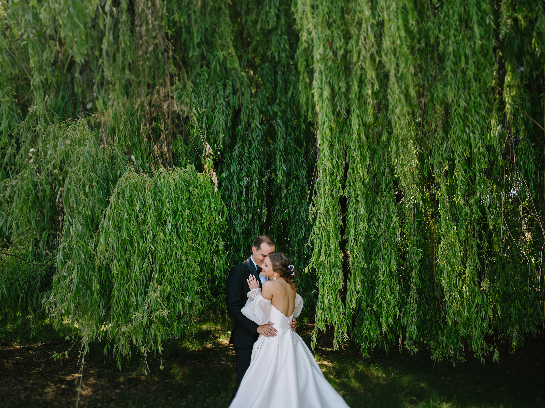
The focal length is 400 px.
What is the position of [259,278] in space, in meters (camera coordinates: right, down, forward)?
(-0.12, 0.68, 3.61)

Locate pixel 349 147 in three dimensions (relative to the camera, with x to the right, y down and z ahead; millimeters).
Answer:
(762, -557, 3902)

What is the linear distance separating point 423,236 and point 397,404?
1.74m

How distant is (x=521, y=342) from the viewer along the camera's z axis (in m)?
5.17

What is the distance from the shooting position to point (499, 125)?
12.0 ft

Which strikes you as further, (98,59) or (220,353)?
(220,353)

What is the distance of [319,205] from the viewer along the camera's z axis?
3.91m

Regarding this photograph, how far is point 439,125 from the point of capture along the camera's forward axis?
3.78 metres

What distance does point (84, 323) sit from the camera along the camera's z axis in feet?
12.7

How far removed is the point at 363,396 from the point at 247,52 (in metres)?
4.37

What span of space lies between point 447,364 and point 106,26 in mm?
5789

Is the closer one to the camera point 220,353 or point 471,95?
point 471,95

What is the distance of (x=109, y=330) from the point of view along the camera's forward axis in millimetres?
3907

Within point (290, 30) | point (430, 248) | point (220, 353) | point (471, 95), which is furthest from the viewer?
point (220, 353)

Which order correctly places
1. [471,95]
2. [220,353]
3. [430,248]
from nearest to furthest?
[471,95] → [430,248] → [220,353]

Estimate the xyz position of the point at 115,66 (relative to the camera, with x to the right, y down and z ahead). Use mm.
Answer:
(-1741, -1535, 4448)

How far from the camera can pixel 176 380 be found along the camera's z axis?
16.0 ft

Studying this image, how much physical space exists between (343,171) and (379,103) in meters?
0.78

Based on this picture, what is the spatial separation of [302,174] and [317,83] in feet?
4.09

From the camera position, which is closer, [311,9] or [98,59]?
[311,9]

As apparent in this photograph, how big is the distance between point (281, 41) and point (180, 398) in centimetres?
431

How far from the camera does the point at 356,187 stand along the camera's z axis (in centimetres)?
388

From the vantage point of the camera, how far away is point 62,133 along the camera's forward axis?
4198mm
